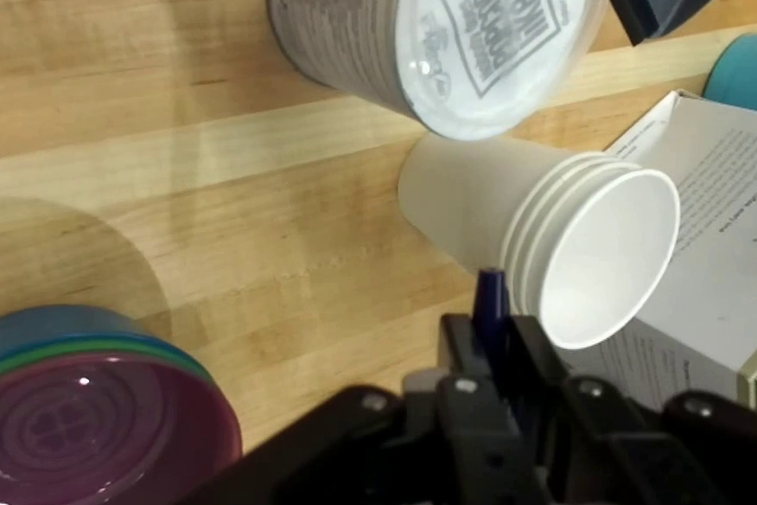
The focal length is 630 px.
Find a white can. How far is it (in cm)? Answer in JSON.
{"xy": [454, 48], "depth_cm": 19.2}
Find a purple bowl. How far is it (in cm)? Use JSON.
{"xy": [92, 435], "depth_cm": 26.9}
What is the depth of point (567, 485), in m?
0.125
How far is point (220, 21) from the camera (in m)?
0.237
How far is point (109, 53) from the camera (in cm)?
22.2
